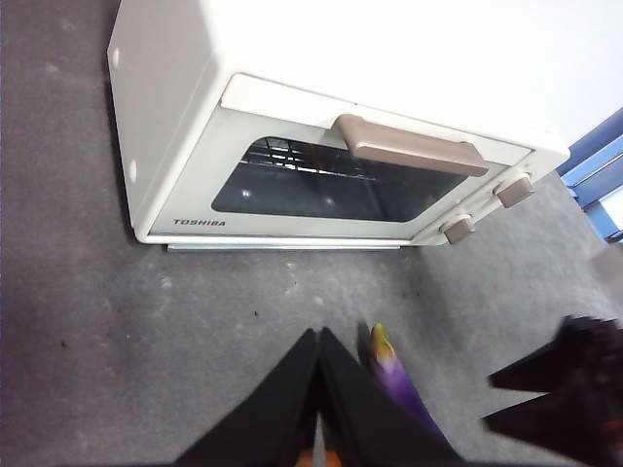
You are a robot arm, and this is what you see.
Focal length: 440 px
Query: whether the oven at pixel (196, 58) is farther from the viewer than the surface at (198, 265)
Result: No
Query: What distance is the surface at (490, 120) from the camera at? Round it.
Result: Estimated at 35 centimetres.
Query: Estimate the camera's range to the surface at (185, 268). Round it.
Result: It's 38 centimetres away.
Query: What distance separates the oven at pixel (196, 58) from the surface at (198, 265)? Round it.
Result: It's about 20 centimetres.
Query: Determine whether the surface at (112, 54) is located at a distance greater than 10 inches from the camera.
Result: Yes
